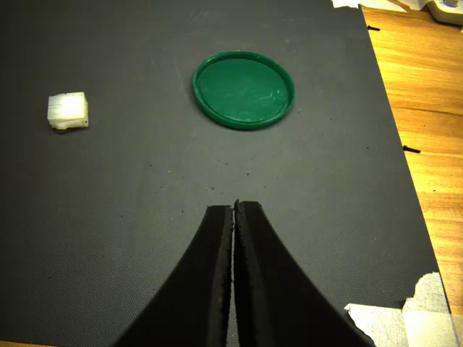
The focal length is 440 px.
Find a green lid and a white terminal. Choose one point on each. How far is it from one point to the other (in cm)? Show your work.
Green lid: pixel (244, 90), depth ~ 42.1 cm
White terminal: pixel (68, 111), depth ~ 36.2 cm
Difference across the image ~ 14.9 cm
Depth difference = 42.1 - 36.2 = 5.9 cm
Straight-line distance = sqrt(difference across the image**2 + depth difference**2) = sqrt(14.9**2 + 5.9**2) = 16.0 cm
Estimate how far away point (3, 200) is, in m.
0.326
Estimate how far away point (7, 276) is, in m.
0.296
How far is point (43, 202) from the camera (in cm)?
32.9
